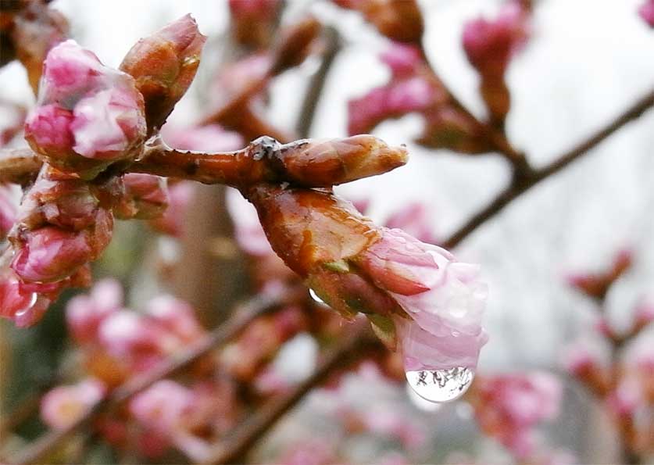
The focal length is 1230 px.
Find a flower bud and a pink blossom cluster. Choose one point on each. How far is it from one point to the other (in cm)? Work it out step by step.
Flower bud: at (378, 276), depth ≈ 8.2 cm
Pink blossom cluster: at (130, 358), depth ≈ 22.8 cm
Gap across the image ≈ 4.5 cm
Depth gap = 22.8 - 8.2 = 14.6 cm
Total distance = √(gap across the image² + depth gap²) = √(4.5² + 14.6²) = 15.3 cm
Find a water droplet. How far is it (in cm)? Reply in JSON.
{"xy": [441, 383], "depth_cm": 8.5}
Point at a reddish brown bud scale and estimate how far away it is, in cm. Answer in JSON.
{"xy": [310, 225], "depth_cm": 8.2}
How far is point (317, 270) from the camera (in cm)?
8.2
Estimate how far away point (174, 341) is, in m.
0.232
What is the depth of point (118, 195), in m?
0.083
